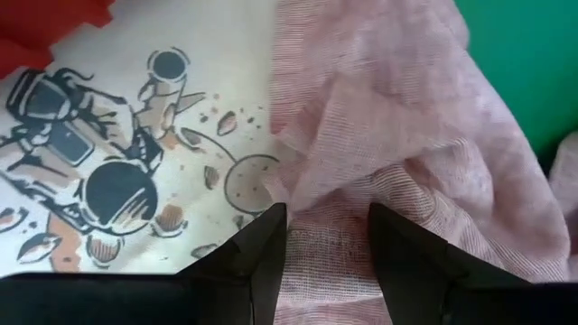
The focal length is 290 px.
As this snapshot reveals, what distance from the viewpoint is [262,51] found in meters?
0.15

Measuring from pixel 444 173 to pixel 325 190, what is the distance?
0.162 feet

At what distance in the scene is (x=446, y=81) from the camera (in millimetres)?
131

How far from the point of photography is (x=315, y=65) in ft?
0.46

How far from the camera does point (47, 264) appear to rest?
0.15 m

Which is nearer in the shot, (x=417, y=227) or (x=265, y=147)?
(x=417, y=227)

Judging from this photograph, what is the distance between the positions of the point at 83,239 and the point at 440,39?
20.1 cm

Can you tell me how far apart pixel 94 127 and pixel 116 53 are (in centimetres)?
3.9

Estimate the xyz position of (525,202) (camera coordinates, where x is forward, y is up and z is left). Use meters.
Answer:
(0.127, -0.016, -0.103)

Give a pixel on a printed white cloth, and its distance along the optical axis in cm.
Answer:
(135,154), 14.9 cm

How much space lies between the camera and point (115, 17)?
14.3 cm

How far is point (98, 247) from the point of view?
14.9cm

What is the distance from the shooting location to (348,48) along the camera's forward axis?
13.5 cm

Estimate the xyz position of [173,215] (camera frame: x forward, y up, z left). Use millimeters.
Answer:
(151, -26, 61)

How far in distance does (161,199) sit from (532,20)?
224mm

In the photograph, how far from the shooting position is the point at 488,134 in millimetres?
132
